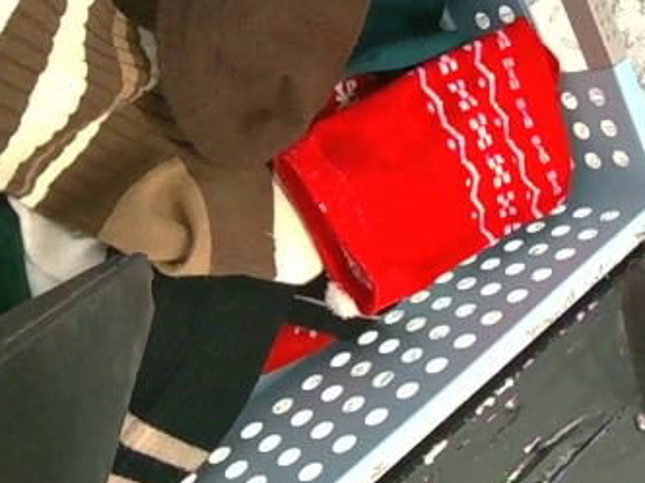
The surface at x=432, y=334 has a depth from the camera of 32.5 cm.
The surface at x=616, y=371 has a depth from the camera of 44.9 cm.
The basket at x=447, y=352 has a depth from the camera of 31.3 cm.
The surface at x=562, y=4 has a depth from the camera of 32.9 cm.
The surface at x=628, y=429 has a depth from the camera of 45.2 cm.
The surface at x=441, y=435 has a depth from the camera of 40.0 cm.
